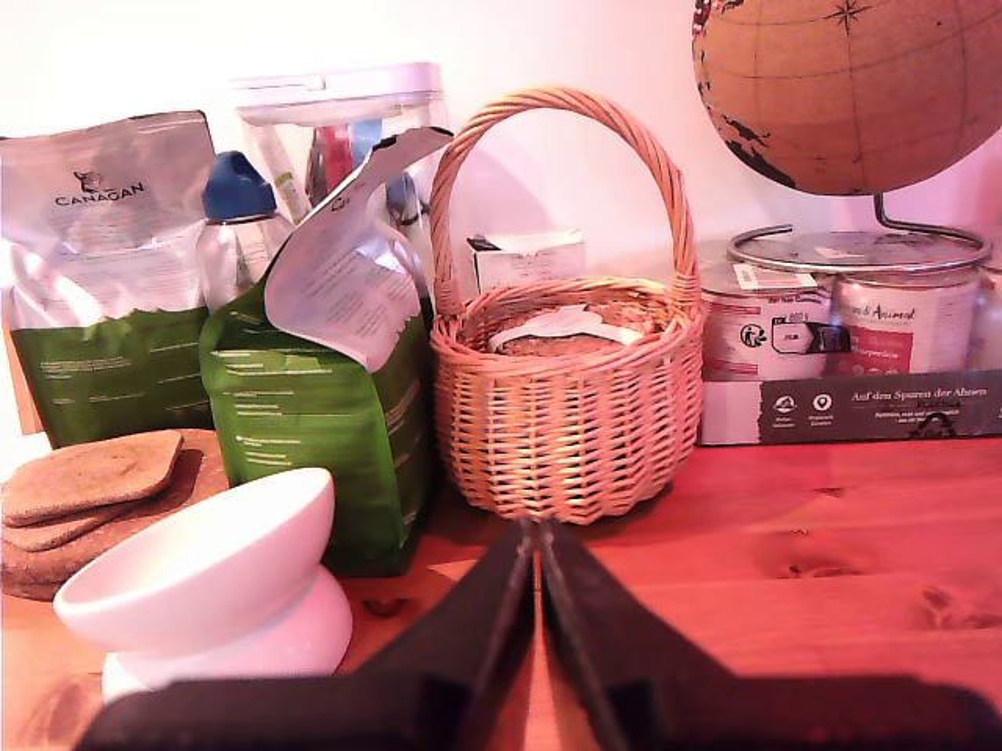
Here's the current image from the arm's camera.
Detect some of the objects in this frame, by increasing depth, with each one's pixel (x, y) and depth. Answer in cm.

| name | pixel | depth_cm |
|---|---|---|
| white tilted bowl | [232, 582] | 28.3 |
| green pet food bag | [326, 362] | 36.9 |
| wicker basket | [583, 440] | 40.6 |
| brown cork coaster | [52, 534] | 41.8 |
| bottle with blue cap | [243, 230] | 43.7 |
| brown cork coaster | [77, 477] | 44.8 |
| brown cork coaster | [198, 474] | 46.8 |
| tin can | [897, 323] | 47.8 |
| cardboard tray | [966, 402] | 48.4 |
| brown globe | [835, 97] | 48.8 |
| tin can | [758, 326] | 50.4 |
| green pet food bag | [133, 352] | 52.3 |
| small white box | [500, 260] | 60.2 |

